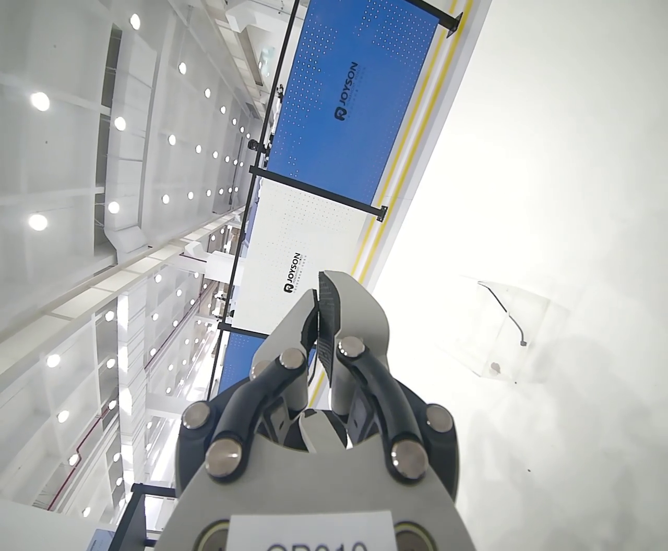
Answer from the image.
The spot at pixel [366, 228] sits 205 centimetres from the camera.
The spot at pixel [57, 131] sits 279 centimetres from the camera.
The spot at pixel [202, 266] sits 550 centimetres from the camera.
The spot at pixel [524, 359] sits 25 centimetres from the camera.
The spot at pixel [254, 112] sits 755 centimetres from the camera.
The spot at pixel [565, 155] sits 24 centimetres from the camera.
